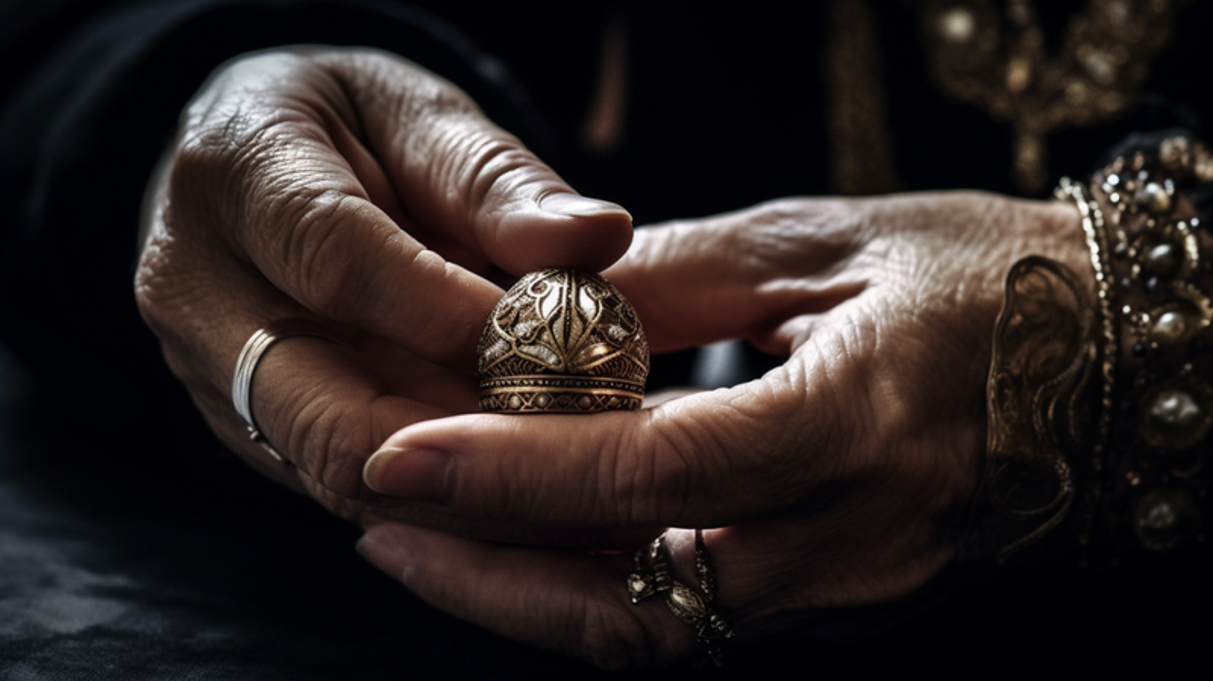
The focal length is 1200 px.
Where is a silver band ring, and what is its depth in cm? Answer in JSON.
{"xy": [250, 367], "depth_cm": 21.6}
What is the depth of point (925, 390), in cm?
22.3
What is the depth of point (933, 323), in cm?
22.9
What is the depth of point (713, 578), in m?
0.22
